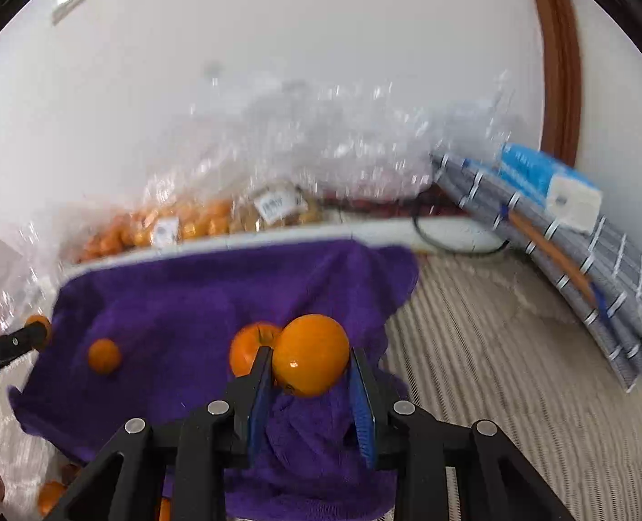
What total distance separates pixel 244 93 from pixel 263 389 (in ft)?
1.232

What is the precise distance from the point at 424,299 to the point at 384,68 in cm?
31.6

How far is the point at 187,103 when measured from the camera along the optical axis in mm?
323

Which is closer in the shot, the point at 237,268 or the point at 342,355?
the point at 342,355

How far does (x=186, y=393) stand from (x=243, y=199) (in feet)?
0.754

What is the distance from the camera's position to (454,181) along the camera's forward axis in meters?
0.254

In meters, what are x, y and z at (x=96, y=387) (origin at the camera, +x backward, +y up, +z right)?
(-0.169, -0.110, -0.202)

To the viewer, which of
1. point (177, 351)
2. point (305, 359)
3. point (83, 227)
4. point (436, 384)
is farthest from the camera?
point (83, 227)

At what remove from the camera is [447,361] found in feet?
0.575

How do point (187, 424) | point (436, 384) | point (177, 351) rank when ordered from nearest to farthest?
point (187, 424) → point (436, 384) → point (177, 351)

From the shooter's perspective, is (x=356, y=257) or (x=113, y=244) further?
(x=113, y=244)

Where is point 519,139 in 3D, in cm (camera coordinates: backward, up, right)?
(-35.2, 21.3, 33.5)

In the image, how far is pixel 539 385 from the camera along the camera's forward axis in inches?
5.57

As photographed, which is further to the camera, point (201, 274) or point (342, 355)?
point (201, 274)

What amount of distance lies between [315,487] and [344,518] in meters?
0.026

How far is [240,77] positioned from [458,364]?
1.354 ft

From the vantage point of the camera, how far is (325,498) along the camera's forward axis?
0.100 meters

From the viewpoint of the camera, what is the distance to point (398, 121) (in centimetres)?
30.2

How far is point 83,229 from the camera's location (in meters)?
0.299

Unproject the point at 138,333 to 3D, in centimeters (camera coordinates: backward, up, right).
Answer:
(-21.8, -6.7, -17.4)

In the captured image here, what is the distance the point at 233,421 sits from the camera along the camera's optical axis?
0.225ft

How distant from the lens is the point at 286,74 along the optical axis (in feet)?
1.041
